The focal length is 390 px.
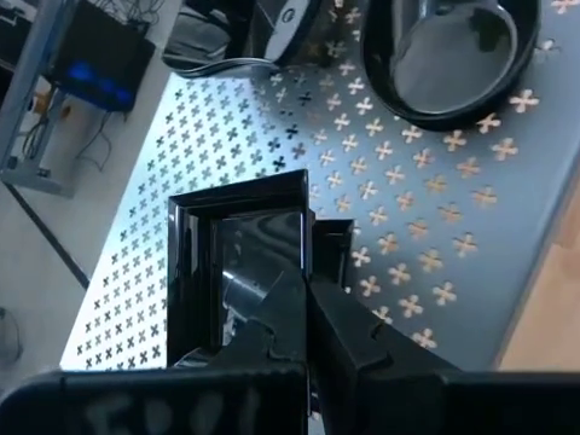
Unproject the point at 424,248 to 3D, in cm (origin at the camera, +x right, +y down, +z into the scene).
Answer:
(4.4, 1.0, 12.9)

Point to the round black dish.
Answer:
(446, 54)

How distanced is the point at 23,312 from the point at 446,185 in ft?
9.258

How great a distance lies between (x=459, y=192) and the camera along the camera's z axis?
0.415 ft

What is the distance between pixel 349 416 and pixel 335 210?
0.094 metres

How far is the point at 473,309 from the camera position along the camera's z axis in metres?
0.116

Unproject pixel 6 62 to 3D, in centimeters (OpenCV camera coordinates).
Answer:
(-149.0, -81.6, 198.3)

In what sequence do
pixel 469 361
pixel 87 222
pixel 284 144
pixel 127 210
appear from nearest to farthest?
pixel 469 361, pixel 284 144, pixel 127 210, pixel 87 222

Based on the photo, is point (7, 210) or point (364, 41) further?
point (7, 210)

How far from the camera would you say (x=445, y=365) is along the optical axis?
62mm

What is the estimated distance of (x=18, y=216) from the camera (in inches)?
107.55

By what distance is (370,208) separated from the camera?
5.66 inches

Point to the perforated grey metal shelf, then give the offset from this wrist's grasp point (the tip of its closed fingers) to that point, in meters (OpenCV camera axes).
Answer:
(452, 242), offset (0.045, -0.012, 0.014)

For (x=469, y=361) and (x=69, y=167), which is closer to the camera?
(x=469, y=361)

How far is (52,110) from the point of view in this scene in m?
2.345

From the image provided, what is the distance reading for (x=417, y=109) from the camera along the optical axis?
5.31 inches

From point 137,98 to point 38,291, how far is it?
1.290 metres

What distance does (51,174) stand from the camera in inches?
100.69

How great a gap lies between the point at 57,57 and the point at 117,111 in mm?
412
